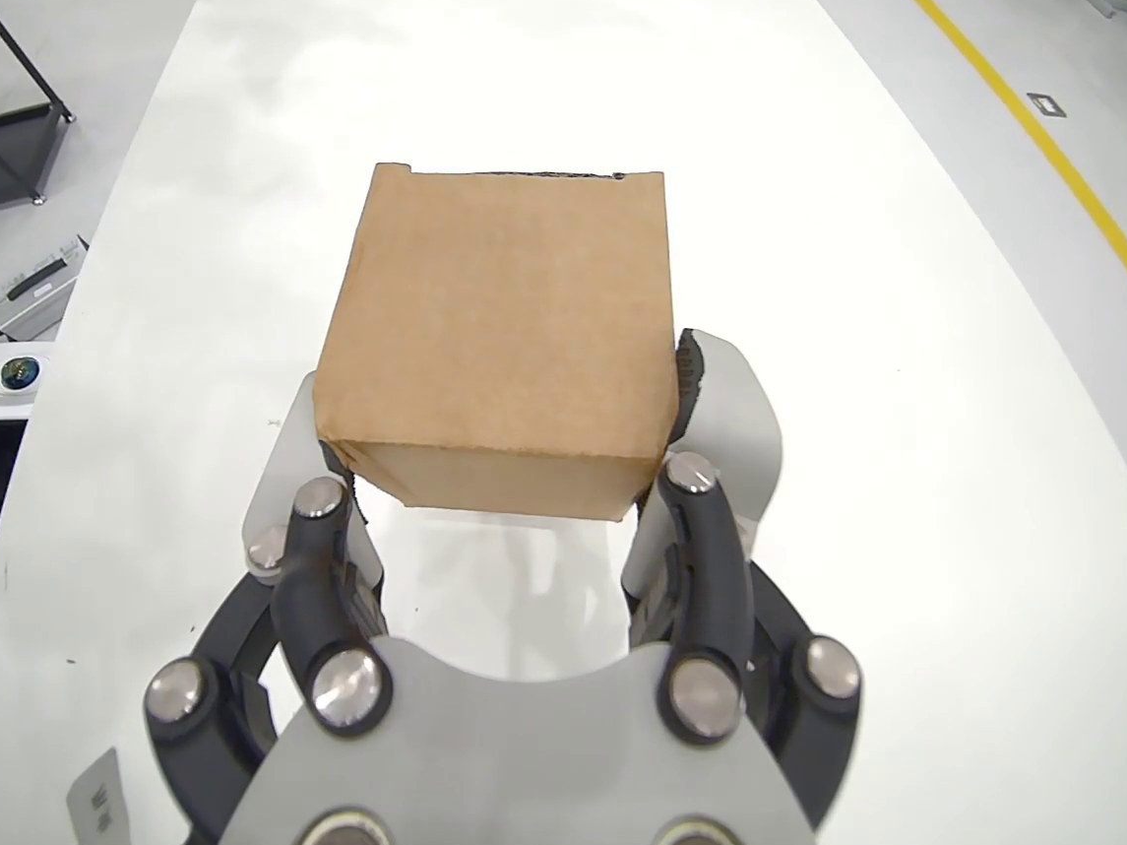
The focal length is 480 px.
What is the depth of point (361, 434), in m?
0.099
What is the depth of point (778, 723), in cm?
6.5
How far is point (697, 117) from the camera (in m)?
0.347
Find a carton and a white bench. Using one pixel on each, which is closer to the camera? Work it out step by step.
Carton: at (500, 330), depth ≈ 10.7 cm
White bench: at (858, 261), depth ≈ 29.1 cm
Comparison: 10.7 < 29.1
Closer: carton
